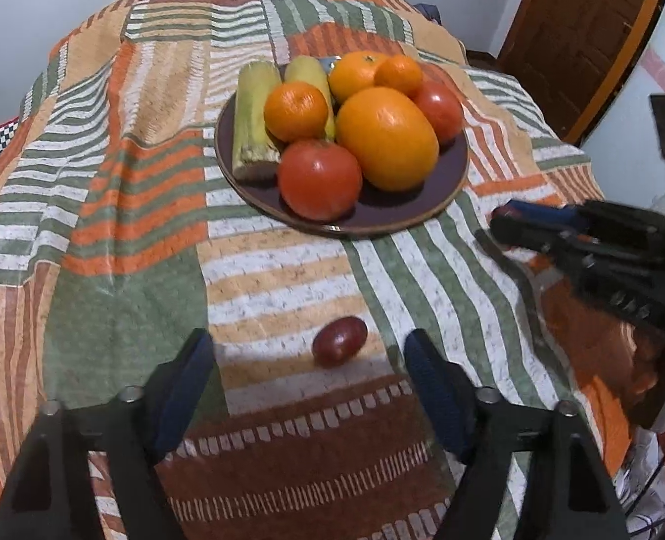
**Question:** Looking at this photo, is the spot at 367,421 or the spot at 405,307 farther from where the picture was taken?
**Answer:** the spot at 405,307

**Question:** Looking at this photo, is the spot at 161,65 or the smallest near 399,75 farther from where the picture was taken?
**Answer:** the spot at 161,65

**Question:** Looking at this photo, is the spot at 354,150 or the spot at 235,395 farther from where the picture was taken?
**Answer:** the spot at 354,150

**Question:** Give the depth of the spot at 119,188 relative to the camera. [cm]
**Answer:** 17.2 cm

